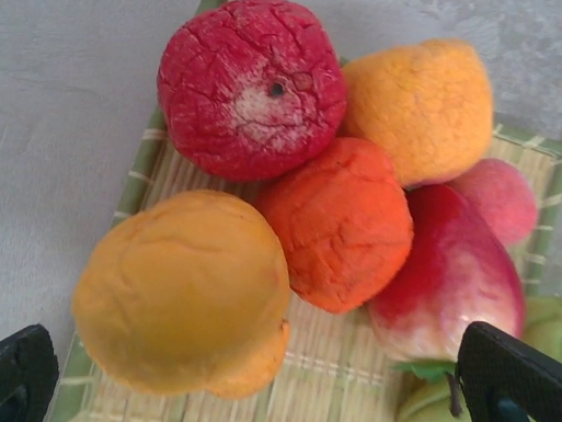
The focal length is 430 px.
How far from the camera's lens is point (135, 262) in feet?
0.36

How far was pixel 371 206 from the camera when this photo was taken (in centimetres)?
14.2

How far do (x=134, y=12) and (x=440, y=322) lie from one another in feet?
0.59

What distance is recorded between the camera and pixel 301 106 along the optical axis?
0.13 meters

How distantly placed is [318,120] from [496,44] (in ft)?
0.62

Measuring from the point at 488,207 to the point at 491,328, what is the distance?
0.359ft

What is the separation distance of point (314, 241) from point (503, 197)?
96 millimetres

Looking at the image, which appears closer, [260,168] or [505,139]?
[260,168]

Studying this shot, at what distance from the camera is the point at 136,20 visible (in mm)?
186

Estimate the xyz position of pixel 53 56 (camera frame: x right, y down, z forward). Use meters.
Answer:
(-0.096, -0.065, 0.172)

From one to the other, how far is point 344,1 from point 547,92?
14.3 cm

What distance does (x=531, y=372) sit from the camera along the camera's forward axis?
75 millimetres

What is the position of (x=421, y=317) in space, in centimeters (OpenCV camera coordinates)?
(5.0, 3.8, 15.9)

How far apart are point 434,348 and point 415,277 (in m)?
0.03

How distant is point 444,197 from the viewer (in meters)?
0.18

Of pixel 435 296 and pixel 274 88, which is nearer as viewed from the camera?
pixel 274 88

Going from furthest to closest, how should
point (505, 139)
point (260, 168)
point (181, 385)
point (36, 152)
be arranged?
point (505, 139), point (36, 152), point (260, 168), point (181, 385)

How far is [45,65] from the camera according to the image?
170mm

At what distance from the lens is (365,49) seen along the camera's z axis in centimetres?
22.8

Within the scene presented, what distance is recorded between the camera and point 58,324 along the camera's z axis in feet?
0.53

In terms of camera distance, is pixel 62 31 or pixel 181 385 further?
pixel 62 31

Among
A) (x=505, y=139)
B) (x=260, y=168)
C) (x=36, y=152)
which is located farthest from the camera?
(x=505, y=139)

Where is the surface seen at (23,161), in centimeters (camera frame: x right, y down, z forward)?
(-10.3, -2.0, 16.3)
